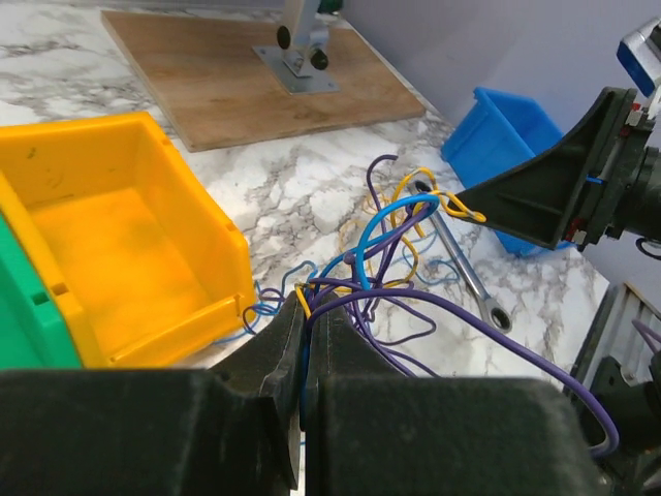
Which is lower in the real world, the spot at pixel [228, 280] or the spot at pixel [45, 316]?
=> the spot at pixel [228, 280]
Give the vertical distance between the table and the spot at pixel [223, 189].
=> 0 centimetres
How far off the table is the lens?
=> 31 centimetres
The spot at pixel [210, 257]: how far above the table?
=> 4 centimetres
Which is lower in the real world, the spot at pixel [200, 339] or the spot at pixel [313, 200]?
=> the spot at pixel [313, 200]
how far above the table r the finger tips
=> 19 centimetres
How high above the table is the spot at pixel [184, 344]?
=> 4 centimetres
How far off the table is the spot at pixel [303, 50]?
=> 6 centimetres
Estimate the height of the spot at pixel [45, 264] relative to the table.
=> 8 centimetres
